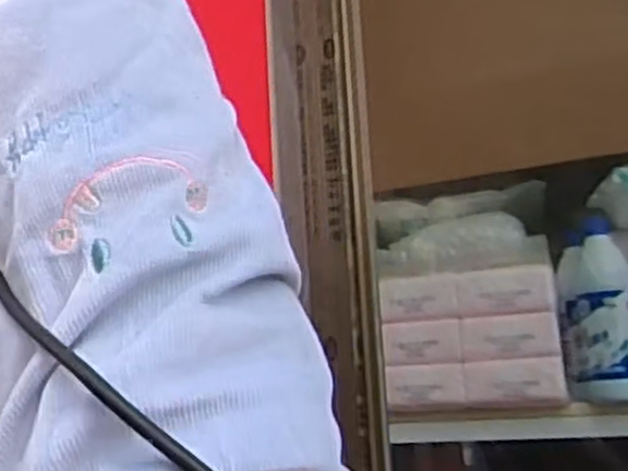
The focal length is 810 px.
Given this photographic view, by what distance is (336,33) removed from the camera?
40.02 inches

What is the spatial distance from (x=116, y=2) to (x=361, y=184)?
68.5 centimetres

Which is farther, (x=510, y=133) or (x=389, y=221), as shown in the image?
(x=510, y=133)

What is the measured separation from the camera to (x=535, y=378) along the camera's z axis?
38.92 inches

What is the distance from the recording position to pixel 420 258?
1.073 metres

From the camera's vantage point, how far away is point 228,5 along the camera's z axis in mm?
945

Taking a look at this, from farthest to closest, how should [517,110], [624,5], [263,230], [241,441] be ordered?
[517,110]
[624,5]
[263,230]
[241,441]

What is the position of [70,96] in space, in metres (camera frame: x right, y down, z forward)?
(-0.086, -0.049, 0.281)

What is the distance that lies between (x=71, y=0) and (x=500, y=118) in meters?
1.435

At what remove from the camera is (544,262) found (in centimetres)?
104.0

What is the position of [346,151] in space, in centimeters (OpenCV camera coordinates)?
(3.9, -10.4, 98.2)

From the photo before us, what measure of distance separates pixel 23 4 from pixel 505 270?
847 millimetres

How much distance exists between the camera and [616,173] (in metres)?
1.034

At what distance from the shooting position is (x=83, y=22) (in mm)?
290

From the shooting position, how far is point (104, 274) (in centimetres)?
25.7

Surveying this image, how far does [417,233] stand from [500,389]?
22.8cm

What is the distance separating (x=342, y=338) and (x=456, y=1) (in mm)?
1107

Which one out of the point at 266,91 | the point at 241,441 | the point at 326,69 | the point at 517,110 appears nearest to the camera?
the point at 241,441

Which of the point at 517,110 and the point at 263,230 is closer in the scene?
the point at 263,230

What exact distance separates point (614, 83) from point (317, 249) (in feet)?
2.282

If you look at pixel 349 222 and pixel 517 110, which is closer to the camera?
pixel 349 222

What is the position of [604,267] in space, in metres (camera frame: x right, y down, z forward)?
(0.360, 0.039, 1.008)

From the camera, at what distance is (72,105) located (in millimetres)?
281
